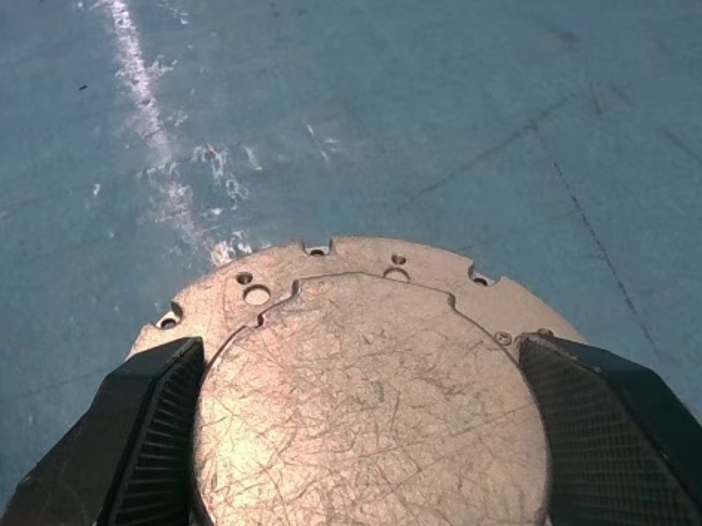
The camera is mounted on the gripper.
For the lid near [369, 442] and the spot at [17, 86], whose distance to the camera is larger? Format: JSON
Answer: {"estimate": "spot at [17, 86]"}
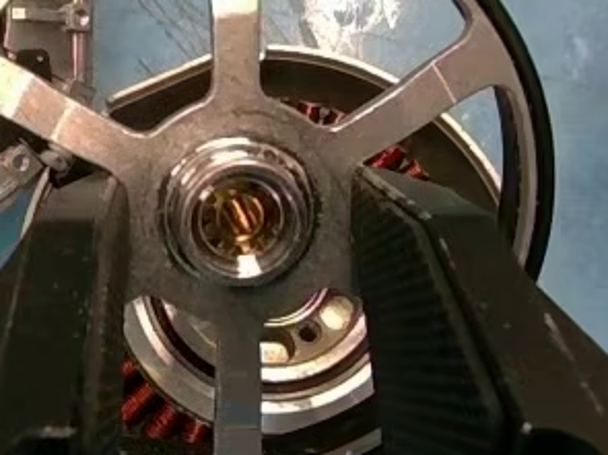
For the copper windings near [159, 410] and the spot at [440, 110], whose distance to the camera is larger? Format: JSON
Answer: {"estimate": "copper windings near [159, 410]"}
